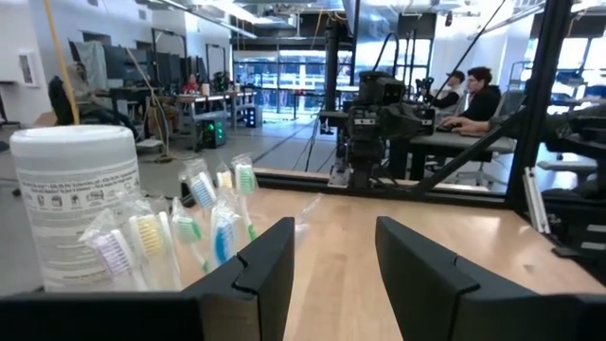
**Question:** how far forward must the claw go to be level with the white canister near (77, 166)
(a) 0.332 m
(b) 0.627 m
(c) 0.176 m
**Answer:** (c)

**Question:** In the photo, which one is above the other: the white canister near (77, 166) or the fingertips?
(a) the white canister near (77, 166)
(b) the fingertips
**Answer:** (a)

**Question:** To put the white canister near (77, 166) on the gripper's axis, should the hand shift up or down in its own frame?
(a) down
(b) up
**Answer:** (a)

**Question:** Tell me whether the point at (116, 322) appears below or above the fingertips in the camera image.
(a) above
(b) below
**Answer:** (b)

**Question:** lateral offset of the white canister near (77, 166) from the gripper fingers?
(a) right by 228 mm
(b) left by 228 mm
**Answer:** (b)

